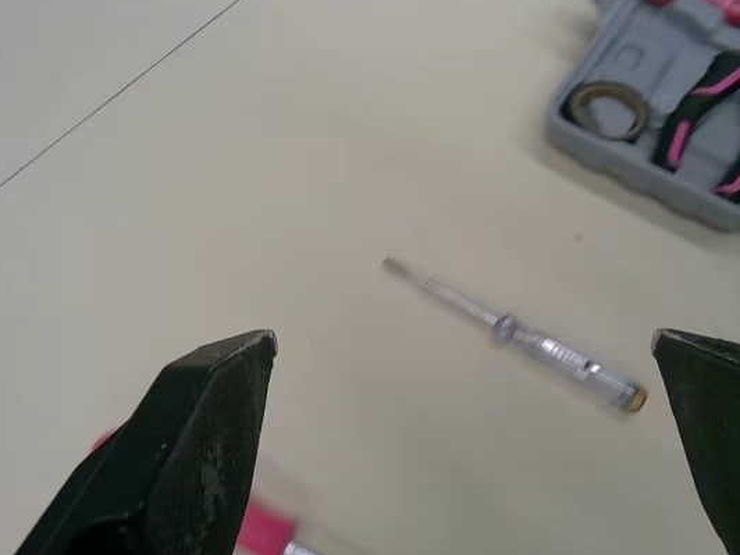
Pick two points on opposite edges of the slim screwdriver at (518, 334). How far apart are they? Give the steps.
Real size ≈ 13.4 cm
Opposite edges: (384, 260), (643, 404)
Apparent size = √((643 − 384)² + (404 − 260)²) = 296 px
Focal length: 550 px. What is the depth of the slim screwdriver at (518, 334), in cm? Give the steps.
Distance = focal length × real size ÷ apparent size = 550 × 13.4 ÷ 296 = 24.9 cm
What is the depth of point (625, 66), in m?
0.31
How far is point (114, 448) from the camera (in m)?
0.06
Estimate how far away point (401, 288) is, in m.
0.26
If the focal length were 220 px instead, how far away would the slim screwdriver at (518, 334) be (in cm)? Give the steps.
Distance = focal length × real size ÷ apparent size = 220 × 13.4 ÷ 296 = 10.0 cm
